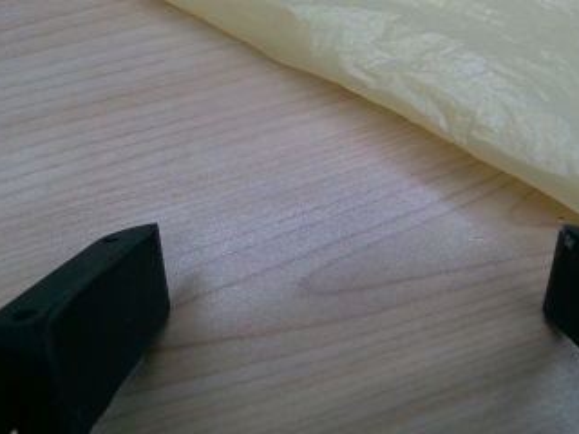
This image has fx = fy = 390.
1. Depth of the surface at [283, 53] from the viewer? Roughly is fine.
14 centimetres
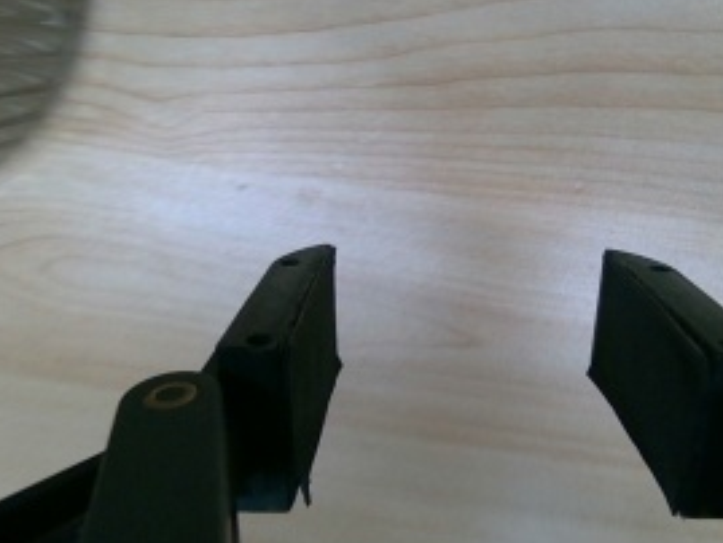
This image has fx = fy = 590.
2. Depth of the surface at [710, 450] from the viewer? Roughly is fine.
7 centimetres
